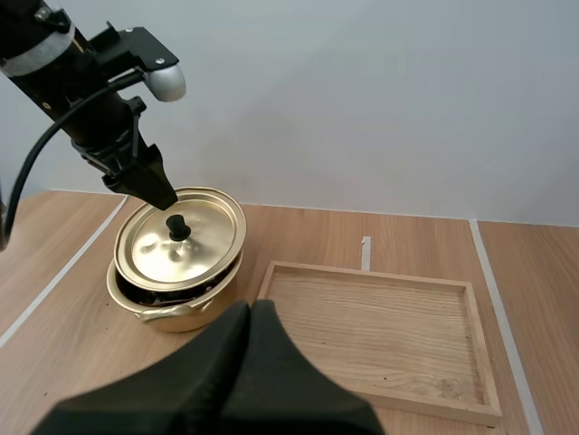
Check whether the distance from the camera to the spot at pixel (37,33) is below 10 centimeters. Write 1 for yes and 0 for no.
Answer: 0
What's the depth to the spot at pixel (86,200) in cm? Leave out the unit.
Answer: 67.3
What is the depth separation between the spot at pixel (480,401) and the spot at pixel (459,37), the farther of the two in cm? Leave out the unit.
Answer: 5.3
